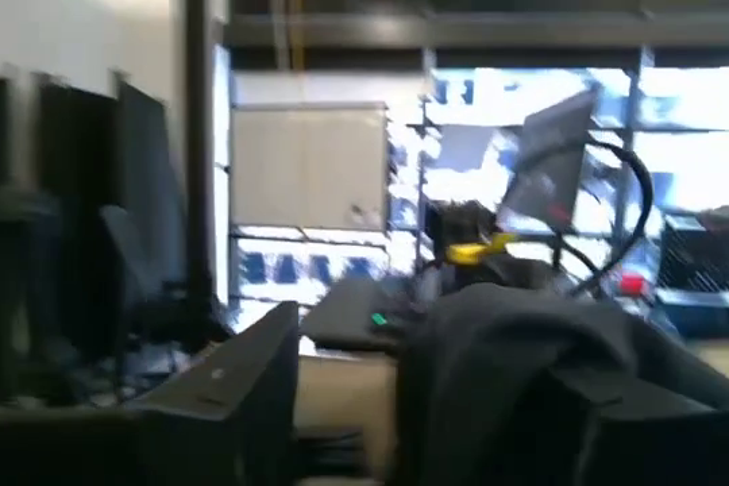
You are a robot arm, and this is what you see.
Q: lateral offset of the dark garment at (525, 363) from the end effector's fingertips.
Right by 0.8 in

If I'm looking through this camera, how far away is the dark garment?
About 3.0 in

